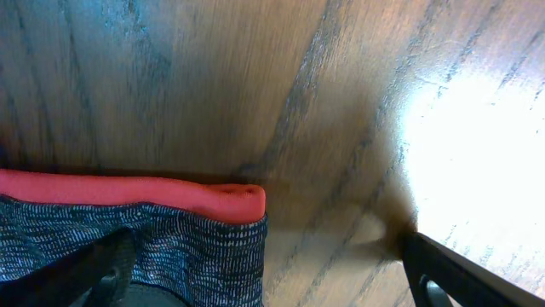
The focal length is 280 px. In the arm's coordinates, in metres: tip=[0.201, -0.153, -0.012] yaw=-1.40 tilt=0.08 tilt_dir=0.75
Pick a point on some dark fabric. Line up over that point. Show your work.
Dark fabric: at (199, 259)
Where the gripper would land: (269, 253)
Error right in the picture ≈ -0.022 m
Error up in the picture ≈ 0.004 m
Picture right, in the arm's axes = (cos(yaw), sin(yaw)) = (cos(-1.40), sin(-1.40)) = (0.170, -0.985)
Picture up, in the arm's axes = (-sin(yaw), cos(yaw)) = (0.985, 0.170)
Move = error right * picture right + error up * picture up = -0.022 * (0.170, -0.985) + 0.004 * (0.985, 0.170) = (0.000, 0.022) m
New position = tip + move = (0.201, -0.153) + (0.000, 0.022) = (0.201, -0.131) m
Distance to move = sqrt(0.000^2 + 0.022^2) = 0.022 m
Lined up before the move (within 0.02 m)? 0.022 >= 0.02, so no
